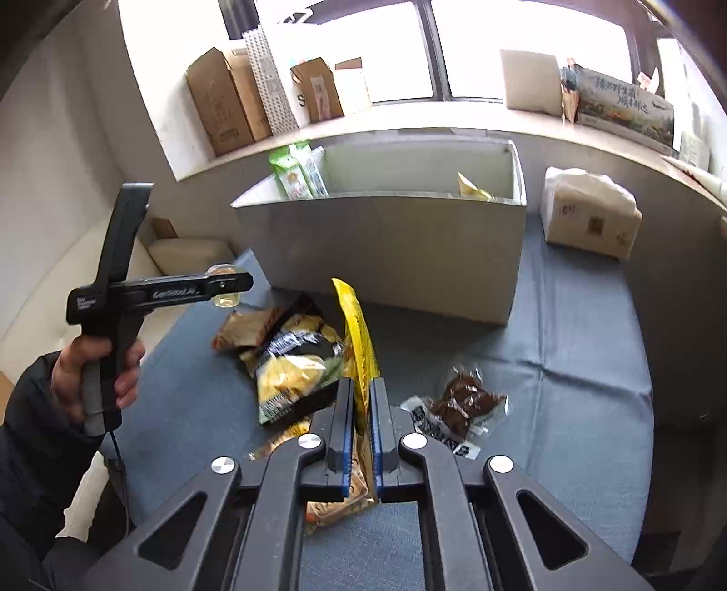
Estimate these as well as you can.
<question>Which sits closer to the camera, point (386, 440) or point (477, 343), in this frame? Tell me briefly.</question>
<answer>Point (386, 440) is the nearer one.</answer>
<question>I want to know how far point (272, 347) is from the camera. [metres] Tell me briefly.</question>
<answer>0.230 meters, roughly.</answer>
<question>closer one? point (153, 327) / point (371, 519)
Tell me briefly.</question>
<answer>It looks like point (371, 519) is nearer.</answer>
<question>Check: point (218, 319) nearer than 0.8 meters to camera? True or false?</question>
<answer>true</answer>
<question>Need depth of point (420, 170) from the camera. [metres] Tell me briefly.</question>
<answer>I'd estimate 0.352 meters.</answer>
